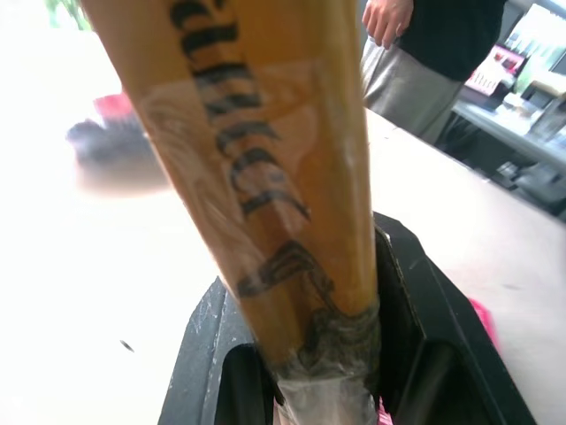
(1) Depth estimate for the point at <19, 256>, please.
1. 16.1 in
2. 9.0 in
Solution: 2.
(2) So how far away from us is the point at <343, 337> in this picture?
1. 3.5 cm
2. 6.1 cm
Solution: 2.
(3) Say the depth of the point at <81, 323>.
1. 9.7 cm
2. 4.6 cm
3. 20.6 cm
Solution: 3.
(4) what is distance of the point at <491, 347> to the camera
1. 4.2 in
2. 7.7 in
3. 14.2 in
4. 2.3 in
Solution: 4.
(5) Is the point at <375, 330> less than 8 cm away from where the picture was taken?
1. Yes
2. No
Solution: 1.
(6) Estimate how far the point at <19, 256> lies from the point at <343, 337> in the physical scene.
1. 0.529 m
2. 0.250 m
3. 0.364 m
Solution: 2.
